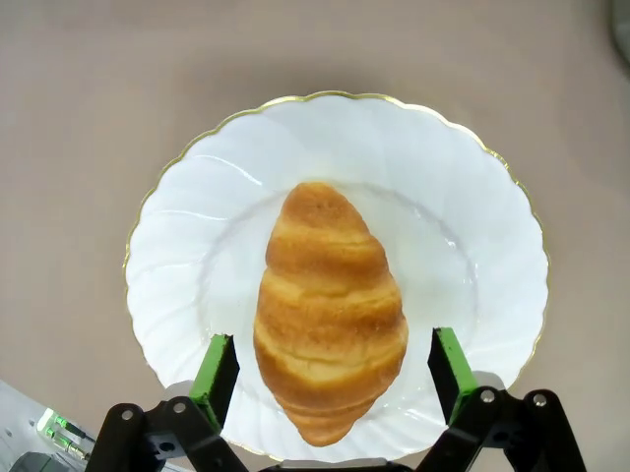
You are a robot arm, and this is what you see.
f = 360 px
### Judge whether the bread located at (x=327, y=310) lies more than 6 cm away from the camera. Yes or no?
Yes

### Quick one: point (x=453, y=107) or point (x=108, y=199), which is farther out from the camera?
Point (x=108, y=199)

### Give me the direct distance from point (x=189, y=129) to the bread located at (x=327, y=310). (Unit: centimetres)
10.2 cm

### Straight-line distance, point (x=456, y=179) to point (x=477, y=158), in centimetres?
1.3 cm

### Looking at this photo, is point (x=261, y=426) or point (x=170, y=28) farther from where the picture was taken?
Point (x=261, y=426)

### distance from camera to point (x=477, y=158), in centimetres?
13.5 cm

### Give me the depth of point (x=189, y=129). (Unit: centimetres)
15.3 cm

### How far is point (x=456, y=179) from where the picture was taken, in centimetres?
14.0 cm

